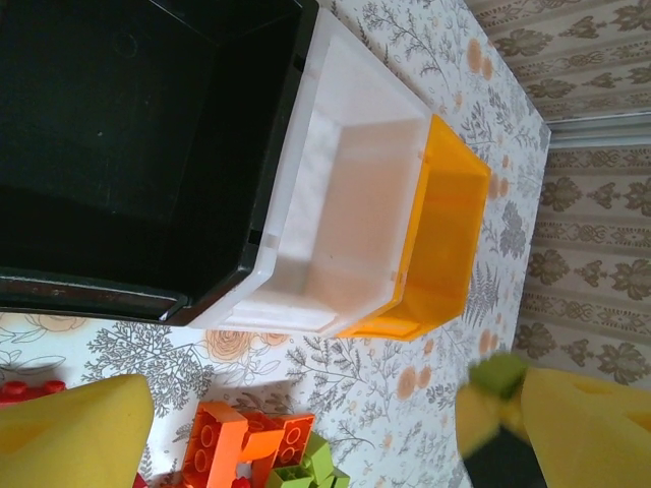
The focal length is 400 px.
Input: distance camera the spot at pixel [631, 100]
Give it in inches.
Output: roughly 24.5 in
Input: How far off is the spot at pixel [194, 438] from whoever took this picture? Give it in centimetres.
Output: roughly 26.3 cm
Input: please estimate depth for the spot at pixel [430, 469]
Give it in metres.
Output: roughly 0.531 m
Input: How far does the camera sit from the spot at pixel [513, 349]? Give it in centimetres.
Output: roughly 75.2 cm
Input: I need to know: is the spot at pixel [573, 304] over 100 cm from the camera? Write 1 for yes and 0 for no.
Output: 0
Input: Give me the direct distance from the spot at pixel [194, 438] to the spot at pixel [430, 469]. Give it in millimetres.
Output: roughly 392 mm
